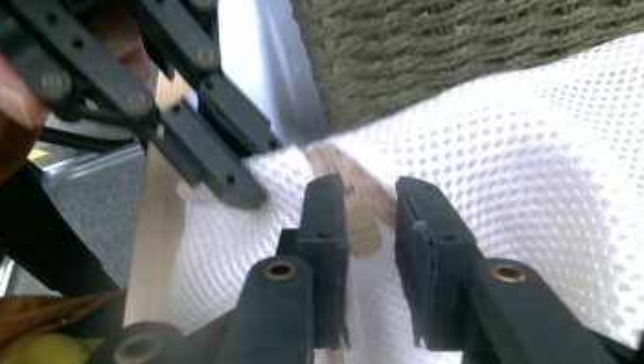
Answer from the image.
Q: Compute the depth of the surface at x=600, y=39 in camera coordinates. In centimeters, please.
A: I'd estimate 18.9 cm.
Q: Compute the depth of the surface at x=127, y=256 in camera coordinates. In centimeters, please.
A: I'd estimate 110.4 cm.
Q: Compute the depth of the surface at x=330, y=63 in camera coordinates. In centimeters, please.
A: I'd estimate 17.3 cm.
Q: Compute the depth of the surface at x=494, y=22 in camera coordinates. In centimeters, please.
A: I'd estimate 17.4 cm.
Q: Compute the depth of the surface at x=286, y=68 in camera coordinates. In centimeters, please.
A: I'd estimate 28.6 cm.
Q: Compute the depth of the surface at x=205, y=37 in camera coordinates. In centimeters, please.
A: I'd estimate 13.3 cm.
